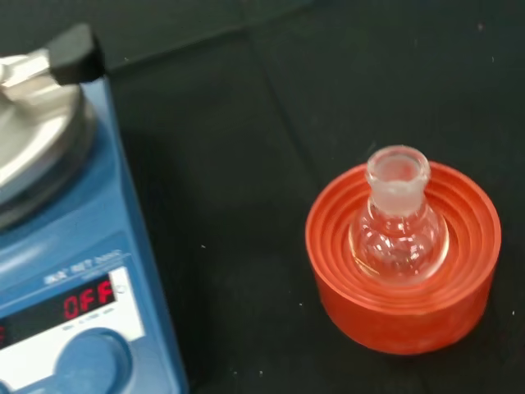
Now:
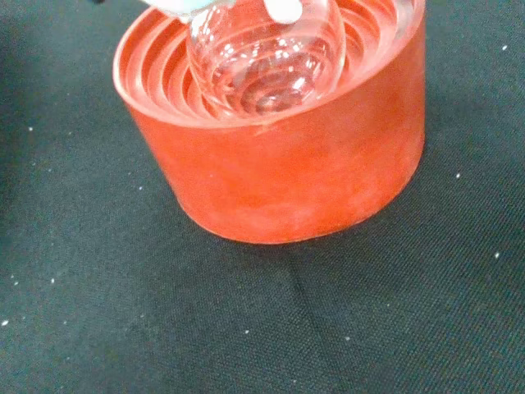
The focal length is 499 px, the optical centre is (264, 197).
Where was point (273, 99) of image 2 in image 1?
[403, 268]
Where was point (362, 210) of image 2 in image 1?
[460, 335]
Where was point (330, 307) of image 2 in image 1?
out of view
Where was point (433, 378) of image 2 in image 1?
out of view
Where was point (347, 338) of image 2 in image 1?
out of view
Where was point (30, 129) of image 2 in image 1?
[203, 246]
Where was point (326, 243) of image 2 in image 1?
[436, 356]
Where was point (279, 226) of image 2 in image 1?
[409, 348]
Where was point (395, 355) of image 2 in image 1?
out of view
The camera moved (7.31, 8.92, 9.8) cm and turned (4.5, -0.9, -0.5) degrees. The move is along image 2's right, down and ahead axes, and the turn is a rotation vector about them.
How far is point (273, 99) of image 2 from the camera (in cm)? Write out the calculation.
Match in image 1: (403, 268)
Lens distortion: small
With the camera's turn undone = (403, 268) rotated by (-4.5, 0.9, 0.5) degrees = (413, 310)
Shift in y = 310 - 99 = 211 px
Pixels from centre = 310 - 197 = 113 px
Depth = (focal length * move down - pixels from centre * move ahead) / shift = (499 * 8.92 - 113 * 9.8) / 211 = (4451.08 - 1107.4) / 211 = 3343.68 / 211 = 15.8 cm
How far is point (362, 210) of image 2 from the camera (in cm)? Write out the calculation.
Match in image 1: (460, 335)
Lens distortion: small
With the camera's turn undone = (460, 335) rotated by (-4.5, 0.9, 0.5) degrees = (473, 381)
Shift in y = 381 - 210 = 171 px
Pixels from centre = 381 - 197 = 184 px
Depth = (focal length * move down - pixels from centre * move ahead) / shift = (499 * 8.92 - 184 * 9.8) / 171 = (4451.08 - 1803.2) / 171 = 2647.88 / 171 = 15.5 cm
